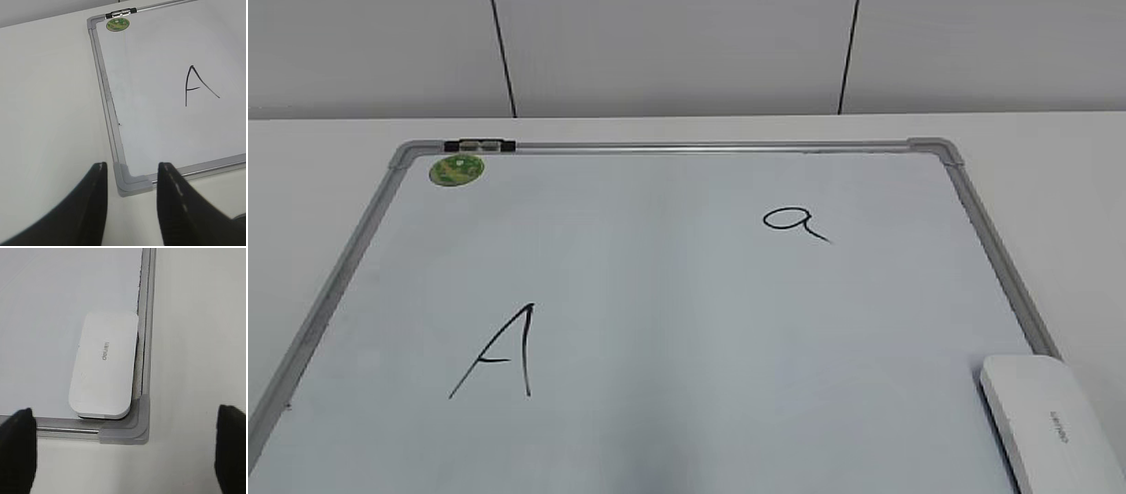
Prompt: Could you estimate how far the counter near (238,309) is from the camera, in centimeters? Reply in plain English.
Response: Looks like 43.0 cm.

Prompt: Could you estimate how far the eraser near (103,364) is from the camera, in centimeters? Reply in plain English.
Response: Looks like 36.5 cm.

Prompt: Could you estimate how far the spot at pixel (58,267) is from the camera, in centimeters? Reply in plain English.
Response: Looks like 48.7 cm.

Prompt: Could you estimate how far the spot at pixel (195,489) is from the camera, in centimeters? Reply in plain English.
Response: Looks like 32.1 cm.

